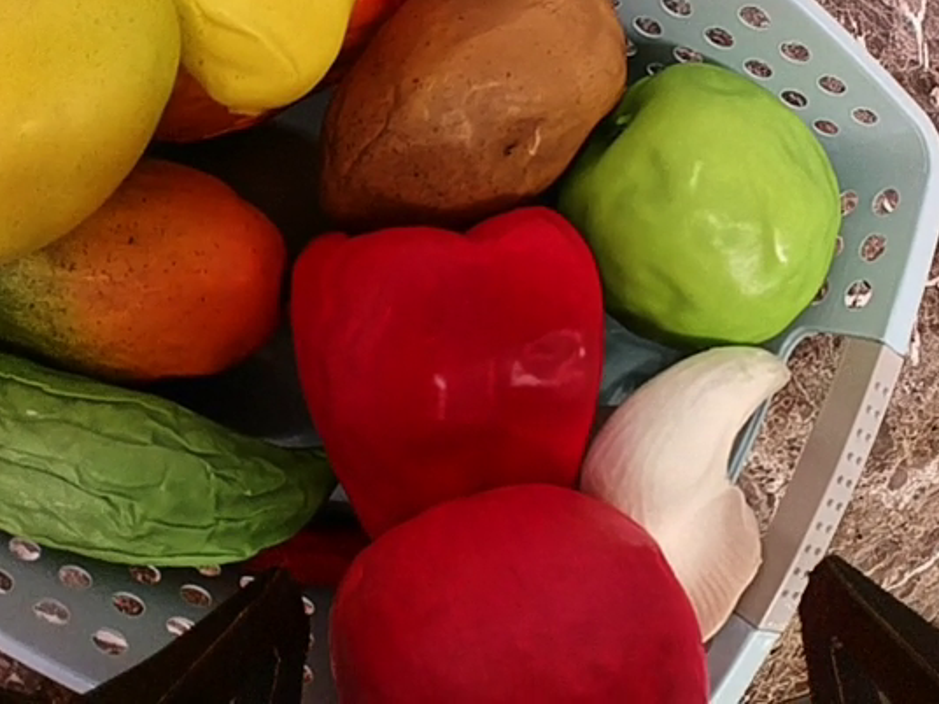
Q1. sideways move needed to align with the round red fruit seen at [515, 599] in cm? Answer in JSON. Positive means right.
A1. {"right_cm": -0.7}

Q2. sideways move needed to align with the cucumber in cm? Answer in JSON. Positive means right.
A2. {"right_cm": -8.6}

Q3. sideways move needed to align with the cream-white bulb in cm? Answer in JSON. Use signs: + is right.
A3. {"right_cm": 3.0}

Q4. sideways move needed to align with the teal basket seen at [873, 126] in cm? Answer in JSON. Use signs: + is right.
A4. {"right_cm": 9.0}

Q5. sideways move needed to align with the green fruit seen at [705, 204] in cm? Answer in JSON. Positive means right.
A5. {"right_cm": 3.4}

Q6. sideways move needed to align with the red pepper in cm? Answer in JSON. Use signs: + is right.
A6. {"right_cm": -2.1}

